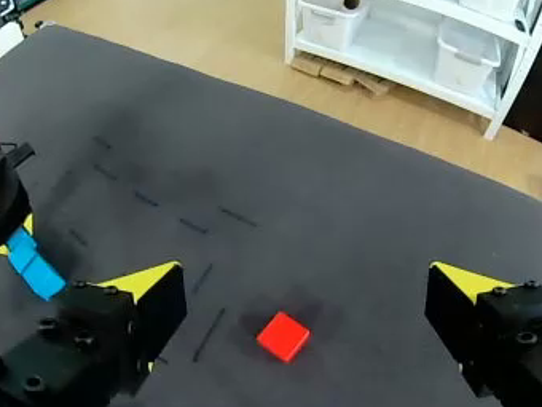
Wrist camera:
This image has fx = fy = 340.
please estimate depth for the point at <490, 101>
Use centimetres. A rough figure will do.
127 centimetres
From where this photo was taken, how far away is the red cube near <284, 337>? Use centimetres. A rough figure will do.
25 centimetres
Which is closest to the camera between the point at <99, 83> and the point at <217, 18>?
The point at <99, 83>
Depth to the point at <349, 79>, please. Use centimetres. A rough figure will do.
154 centimetres
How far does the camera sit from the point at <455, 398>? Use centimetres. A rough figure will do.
23 centimetres
